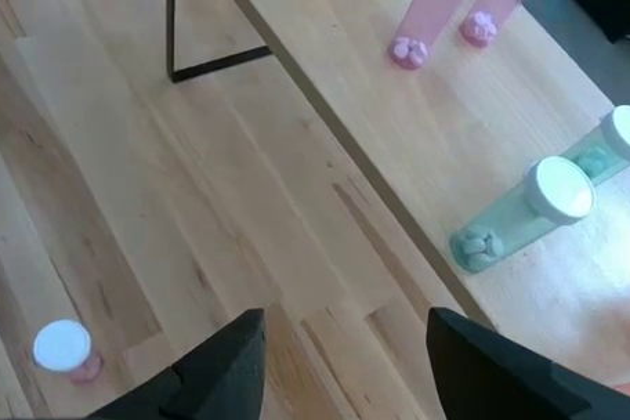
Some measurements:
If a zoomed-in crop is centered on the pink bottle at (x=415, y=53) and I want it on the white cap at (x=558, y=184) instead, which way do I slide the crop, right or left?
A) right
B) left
A

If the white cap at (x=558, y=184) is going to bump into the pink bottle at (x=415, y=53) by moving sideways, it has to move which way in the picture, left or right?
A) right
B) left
B

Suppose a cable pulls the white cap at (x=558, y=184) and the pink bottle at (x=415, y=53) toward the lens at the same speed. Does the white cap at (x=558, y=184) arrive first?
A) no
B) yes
B

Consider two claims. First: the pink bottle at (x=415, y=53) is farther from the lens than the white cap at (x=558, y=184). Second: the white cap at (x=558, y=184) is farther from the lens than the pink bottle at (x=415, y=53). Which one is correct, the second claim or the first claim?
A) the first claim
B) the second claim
A

